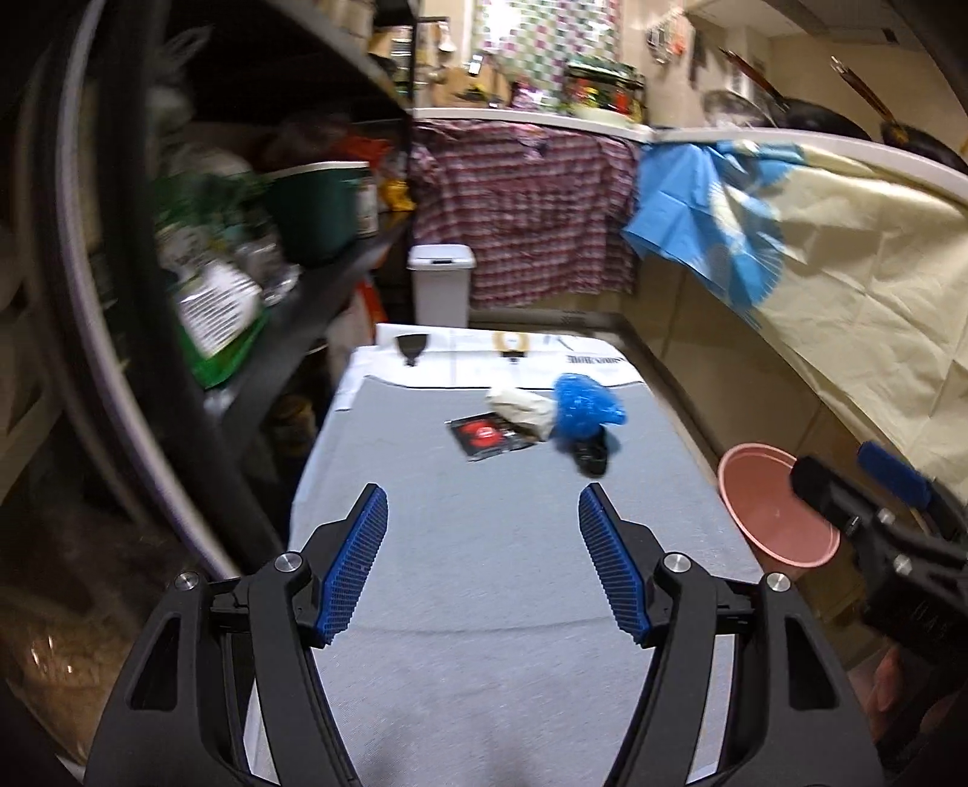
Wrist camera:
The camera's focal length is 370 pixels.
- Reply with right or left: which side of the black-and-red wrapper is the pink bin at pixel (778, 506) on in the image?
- Right.
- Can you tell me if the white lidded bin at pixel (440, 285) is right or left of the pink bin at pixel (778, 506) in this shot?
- Left.
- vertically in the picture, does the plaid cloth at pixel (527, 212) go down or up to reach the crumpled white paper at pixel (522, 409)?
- Down.
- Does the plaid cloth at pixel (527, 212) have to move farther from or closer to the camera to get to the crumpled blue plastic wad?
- Closer.
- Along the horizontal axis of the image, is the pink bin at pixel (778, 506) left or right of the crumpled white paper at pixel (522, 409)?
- Right.
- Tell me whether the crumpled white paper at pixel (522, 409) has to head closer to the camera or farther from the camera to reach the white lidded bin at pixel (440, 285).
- Farther.
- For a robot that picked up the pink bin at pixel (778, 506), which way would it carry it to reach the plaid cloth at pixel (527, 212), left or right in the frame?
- Left.
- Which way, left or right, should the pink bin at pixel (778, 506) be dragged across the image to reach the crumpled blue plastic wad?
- Left.
